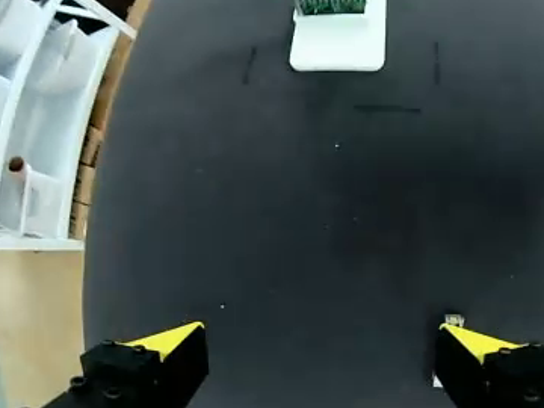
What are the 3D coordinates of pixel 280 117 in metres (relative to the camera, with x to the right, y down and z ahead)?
(0.006, -0.072, 0.256)

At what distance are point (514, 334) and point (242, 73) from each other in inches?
12.46

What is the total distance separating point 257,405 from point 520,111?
1.065ft

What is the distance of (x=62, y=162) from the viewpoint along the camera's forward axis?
1272 mm

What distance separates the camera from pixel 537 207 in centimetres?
17.4

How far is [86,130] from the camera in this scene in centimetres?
138.8

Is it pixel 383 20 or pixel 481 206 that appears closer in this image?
pixel 481 206

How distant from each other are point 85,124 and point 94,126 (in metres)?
0.127

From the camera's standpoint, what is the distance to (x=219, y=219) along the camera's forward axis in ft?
0.862

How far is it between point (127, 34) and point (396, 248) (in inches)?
70.55

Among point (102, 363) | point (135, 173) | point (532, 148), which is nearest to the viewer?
point (102, 363)

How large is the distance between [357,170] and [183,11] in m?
0.285

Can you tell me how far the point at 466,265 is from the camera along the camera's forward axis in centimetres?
19.0

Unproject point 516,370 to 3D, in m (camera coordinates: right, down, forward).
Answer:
(0.061, 0.043, 0.055)

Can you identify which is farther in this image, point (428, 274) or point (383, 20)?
point (383, 20)

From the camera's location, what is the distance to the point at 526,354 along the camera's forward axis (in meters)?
0.061

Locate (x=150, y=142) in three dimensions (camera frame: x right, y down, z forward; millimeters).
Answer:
(-125, -62, 303)

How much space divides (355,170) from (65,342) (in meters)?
1.875

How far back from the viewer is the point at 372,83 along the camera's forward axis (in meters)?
0.232

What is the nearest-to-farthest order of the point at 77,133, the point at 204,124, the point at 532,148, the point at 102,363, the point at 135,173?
the point at 102,363 < the point at 532,148 < the point at 204,124 < the point at 135,173 < the point at 77,133

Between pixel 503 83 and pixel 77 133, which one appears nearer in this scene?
pixel 503 83

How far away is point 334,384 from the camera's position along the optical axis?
0.693 ft

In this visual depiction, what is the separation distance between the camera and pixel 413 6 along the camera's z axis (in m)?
0.225
